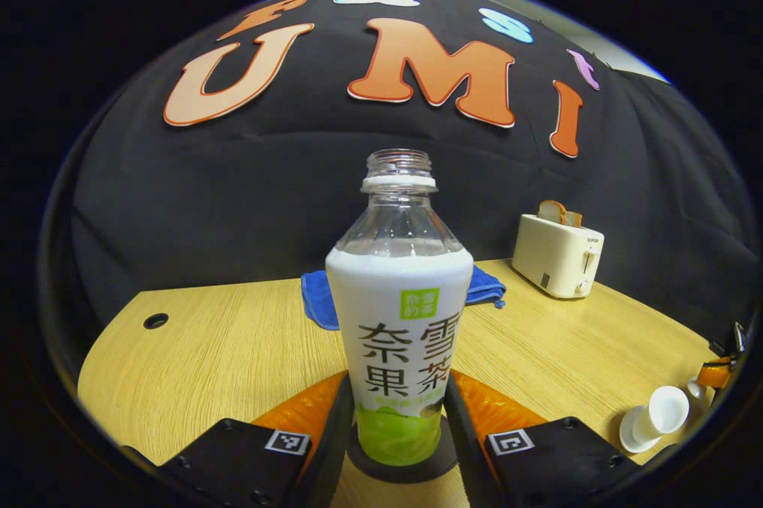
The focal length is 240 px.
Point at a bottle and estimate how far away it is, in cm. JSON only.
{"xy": [399, 259], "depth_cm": 8.0}
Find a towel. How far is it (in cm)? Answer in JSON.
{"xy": [486, 289], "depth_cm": 41.9}
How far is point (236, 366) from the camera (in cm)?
22.1
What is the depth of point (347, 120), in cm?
35.3
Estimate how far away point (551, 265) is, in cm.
44.9
